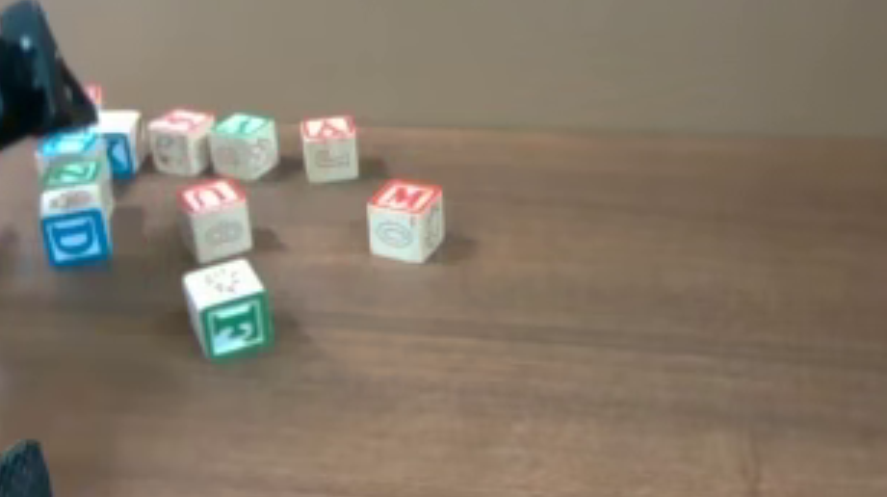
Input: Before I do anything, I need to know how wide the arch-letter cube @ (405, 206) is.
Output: 39 mm
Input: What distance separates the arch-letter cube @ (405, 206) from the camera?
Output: 481 mm
